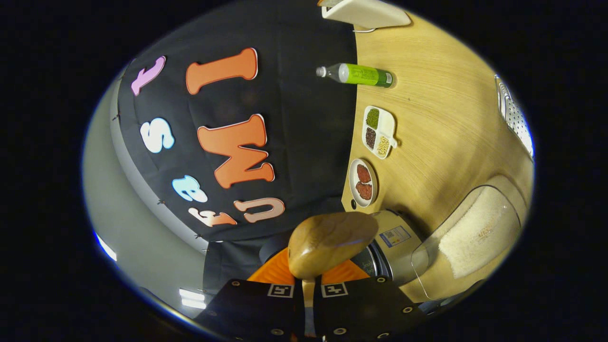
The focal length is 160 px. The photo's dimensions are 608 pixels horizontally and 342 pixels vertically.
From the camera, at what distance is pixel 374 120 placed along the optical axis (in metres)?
0.418

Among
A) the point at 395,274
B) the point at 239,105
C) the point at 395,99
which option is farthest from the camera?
the point at 239,105

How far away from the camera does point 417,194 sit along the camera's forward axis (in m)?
0.300

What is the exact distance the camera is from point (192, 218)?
0.724 m

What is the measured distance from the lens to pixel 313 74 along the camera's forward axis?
0.444m

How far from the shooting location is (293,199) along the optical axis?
2.908ft

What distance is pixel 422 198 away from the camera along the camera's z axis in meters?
0.280

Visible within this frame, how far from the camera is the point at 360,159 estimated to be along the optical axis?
1.842 feet

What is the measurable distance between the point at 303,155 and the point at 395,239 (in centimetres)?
55.4

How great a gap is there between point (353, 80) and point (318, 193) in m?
0.731

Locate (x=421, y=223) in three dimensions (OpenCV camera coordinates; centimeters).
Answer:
(29.7, 14.4, 27.9)

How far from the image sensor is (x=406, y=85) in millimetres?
236

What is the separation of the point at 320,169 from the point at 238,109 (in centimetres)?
50.5

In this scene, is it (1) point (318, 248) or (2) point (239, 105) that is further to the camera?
(2) point (239, 105)

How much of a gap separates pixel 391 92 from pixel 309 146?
438 millimetres

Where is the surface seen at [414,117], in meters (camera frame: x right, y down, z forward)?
(0.254, -0.148, 0.259)

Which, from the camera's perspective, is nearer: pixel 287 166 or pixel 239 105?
pixel 239 105
